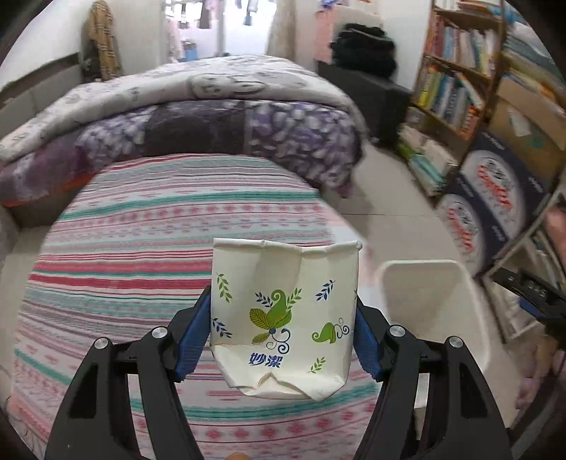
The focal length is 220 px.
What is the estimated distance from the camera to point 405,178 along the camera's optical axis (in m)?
0.975

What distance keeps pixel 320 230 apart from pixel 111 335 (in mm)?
339

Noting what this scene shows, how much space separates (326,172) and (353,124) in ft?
0.593

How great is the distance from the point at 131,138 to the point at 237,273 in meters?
0.544

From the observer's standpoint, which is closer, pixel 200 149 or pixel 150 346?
pixel 150 346

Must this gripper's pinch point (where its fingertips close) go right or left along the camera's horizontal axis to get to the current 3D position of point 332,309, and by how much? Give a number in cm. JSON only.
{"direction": "right", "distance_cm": 2.5}

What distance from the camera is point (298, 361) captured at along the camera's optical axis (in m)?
0.090

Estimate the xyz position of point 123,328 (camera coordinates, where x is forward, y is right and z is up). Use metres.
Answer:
(0.205, -0.196, -0.119)

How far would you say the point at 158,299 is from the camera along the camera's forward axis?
0.783 feet

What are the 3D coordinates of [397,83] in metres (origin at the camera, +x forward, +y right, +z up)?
(1.243, 0.951, 1.211)

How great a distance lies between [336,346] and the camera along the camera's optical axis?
0.297 feet

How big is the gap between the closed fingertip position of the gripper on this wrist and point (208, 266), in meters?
0.173

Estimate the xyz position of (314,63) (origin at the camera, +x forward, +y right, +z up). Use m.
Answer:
(1.813, 0.393, 1.870)

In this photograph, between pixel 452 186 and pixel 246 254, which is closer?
pixel 246 254

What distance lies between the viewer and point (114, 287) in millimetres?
237

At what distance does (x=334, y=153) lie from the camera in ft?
1.556

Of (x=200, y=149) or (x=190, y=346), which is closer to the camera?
(x=190, y=346)

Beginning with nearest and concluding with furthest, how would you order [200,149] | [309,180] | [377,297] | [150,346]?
1. [150,346]
2. [377,297]
3. [200,149]
4. [309,180]

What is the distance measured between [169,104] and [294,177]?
402 mm

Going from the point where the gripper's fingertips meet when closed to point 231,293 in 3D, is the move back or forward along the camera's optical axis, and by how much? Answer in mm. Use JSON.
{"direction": "back", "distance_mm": 33}

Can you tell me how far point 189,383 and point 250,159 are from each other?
42.4 cm

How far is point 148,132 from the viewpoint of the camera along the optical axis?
423 mm

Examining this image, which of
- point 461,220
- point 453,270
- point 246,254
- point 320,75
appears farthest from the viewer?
point 320,75

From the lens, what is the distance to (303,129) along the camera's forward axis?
0.465 m

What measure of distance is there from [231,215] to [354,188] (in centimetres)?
67.8

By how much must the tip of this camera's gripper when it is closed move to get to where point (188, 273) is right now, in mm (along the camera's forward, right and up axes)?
(136, -118, -17)

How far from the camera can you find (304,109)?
0.470m
